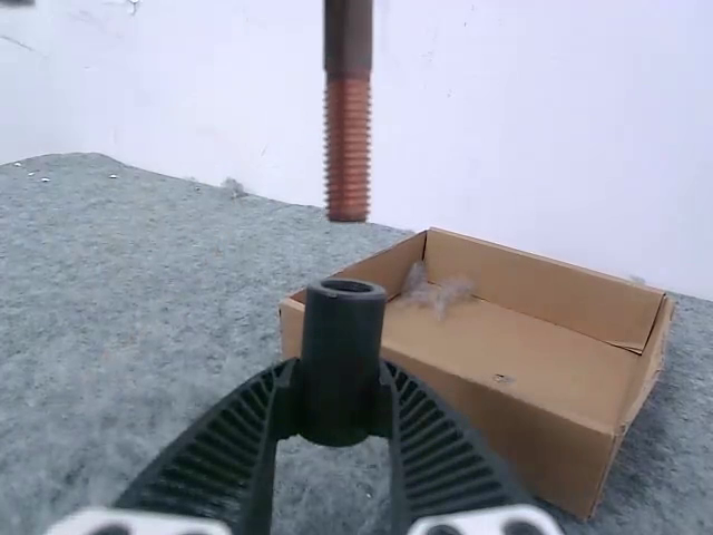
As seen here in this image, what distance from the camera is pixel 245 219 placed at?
477 millimetres

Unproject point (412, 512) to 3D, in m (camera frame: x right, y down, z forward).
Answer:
(0.007, 0.039, 0.082)

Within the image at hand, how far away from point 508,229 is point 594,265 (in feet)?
0.246

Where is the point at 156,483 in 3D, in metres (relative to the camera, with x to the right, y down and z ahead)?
(-0.034, 0.035, 0.082)

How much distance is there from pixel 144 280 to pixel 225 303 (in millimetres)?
68

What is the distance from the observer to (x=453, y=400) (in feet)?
0.660

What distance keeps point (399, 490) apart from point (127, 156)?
65.1cm

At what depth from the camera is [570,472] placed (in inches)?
7.12

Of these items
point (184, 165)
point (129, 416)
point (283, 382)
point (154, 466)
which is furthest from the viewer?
point (184, 165)

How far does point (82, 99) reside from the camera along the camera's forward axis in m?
0.637

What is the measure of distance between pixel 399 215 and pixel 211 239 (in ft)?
0.572

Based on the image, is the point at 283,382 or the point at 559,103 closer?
the point at 283,382

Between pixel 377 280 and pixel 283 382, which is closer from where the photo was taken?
pixel 283 382

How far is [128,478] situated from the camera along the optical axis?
0.655 ft

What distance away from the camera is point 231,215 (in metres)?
0.485

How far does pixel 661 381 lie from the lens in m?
0.277

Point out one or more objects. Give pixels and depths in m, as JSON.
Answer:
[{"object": "black tubular sleeve", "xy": [343, 357], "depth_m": 0.118}]

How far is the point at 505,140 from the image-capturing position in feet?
1.363
